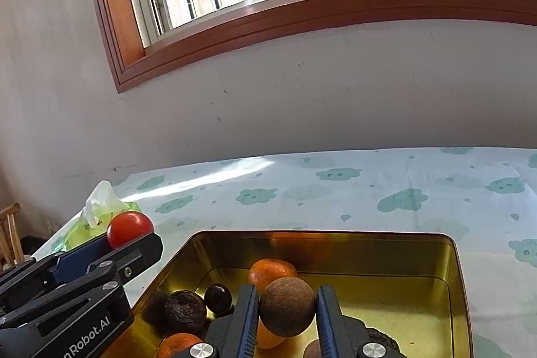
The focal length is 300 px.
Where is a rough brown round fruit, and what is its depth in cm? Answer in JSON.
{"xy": [287, 304], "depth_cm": 11.3}
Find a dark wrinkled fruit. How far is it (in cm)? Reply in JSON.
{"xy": [184, 309], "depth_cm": 23.5}
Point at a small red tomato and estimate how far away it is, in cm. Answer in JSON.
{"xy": [127, 225], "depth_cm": 16.3}
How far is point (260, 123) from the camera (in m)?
0.659
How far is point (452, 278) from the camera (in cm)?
19.8
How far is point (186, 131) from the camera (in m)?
0.743
